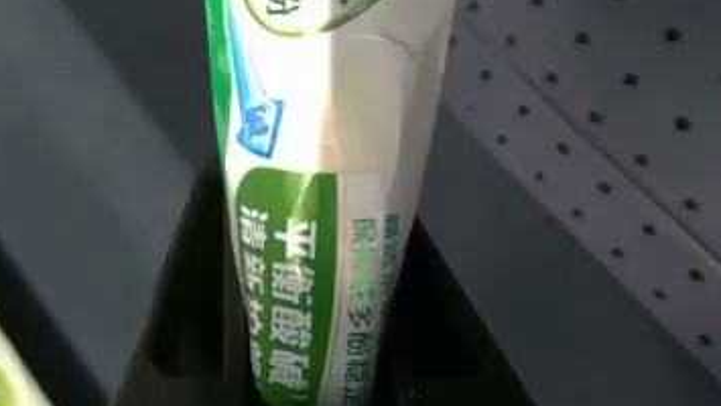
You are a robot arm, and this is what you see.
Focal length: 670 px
Question: Say the depth of point (449,199). (Unit: cm) Round it.
Answer: about 34 cm

Question: What is the true 3D distance from point (522,104) to point (559,53)? (Unit: cm) Round it.
Answer: about 3 cm

Question: From where the camera sits, does point (96,372) lie nearer than point (522,104)?
Answer: yes

Question: Depth to point (559,53), please. (Unit: cm) Round it.
Answer: about 30 cm

Question: For the log: distance between point (685,177) and point (96,372)? (Unit: cm) Round it.
Answer: about 25 cm

